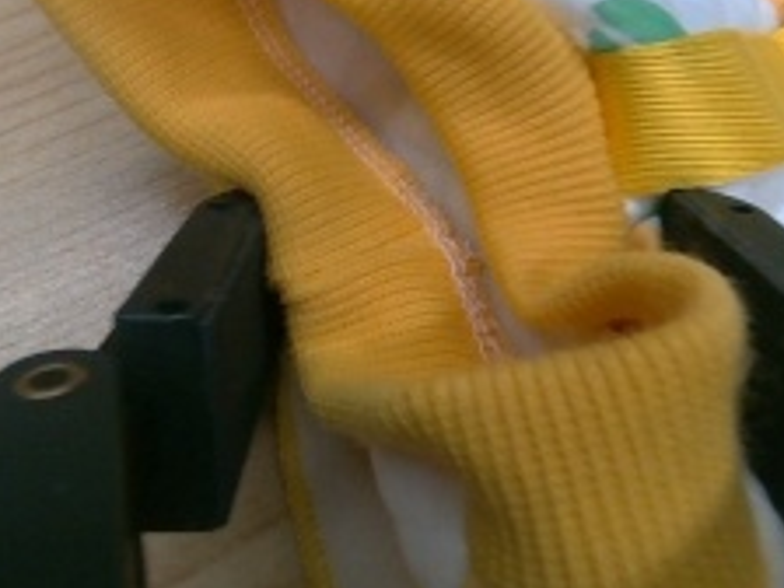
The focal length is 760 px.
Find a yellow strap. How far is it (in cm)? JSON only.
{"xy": [726, 103], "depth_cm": 8.8}
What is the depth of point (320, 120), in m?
0.087
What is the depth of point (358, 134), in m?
0.086
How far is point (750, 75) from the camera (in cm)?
8.9
